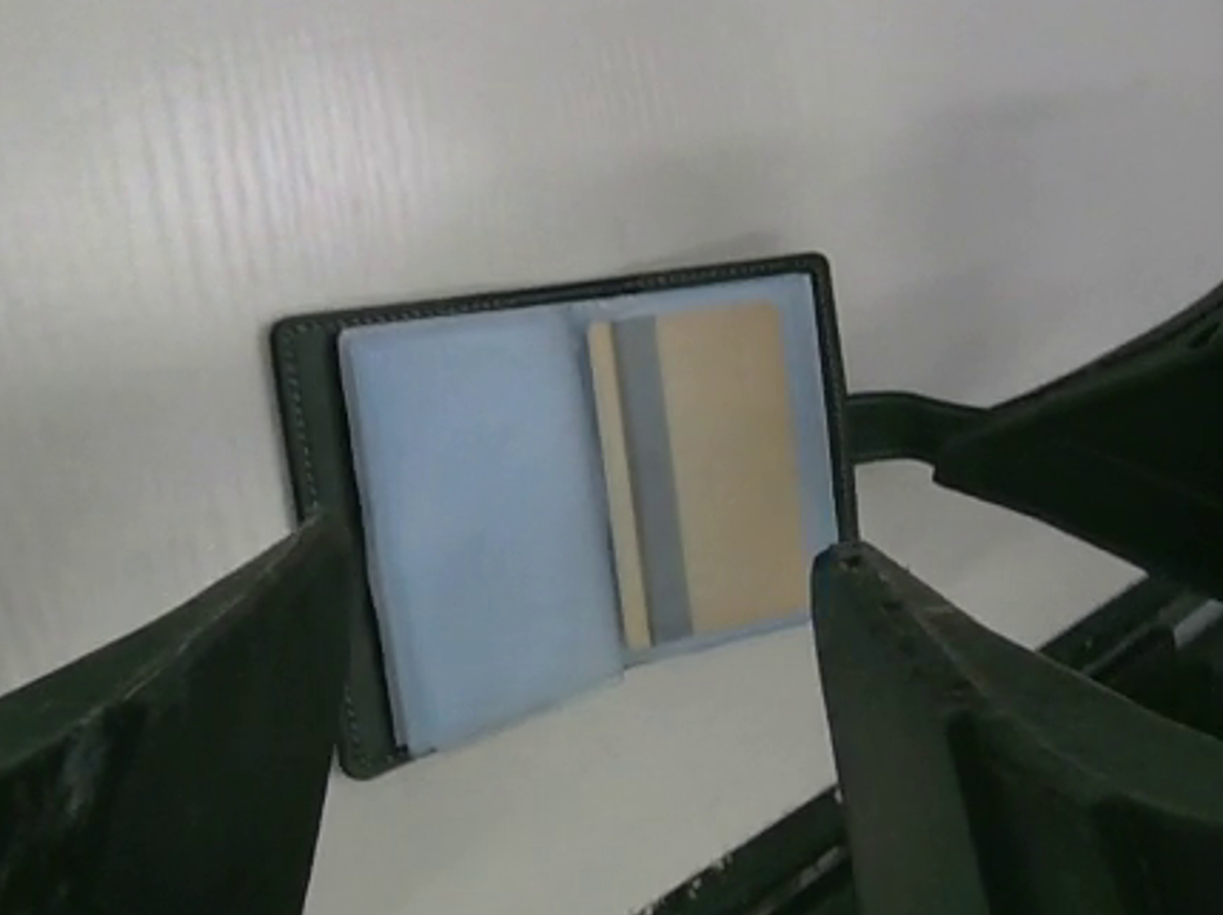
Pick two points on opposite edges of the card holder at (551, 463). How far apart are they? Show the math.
Actual size ≈ 10.2 cm
Opposite edges: (547, 289), (604, 678)
Apparent size = √((604 − 547)² + (678 − 289)²) = 393 px
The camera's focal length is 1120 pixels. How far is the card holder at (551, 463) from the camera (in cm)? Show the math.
Depth = focal length × actual size ÷ apparent size = 1120 × 10.2 ÷ 393 = 29.1 cm
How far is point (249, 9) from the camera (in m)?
0.234
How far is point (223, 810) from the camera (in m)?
0.098
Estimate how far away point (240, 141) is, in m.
0.233
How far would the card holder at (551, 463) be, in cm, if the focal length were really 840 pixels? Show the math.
Depth = focal length × actual size ÷ apparent size = 840 × 10.2 ÷ 393 = 21.8 cm
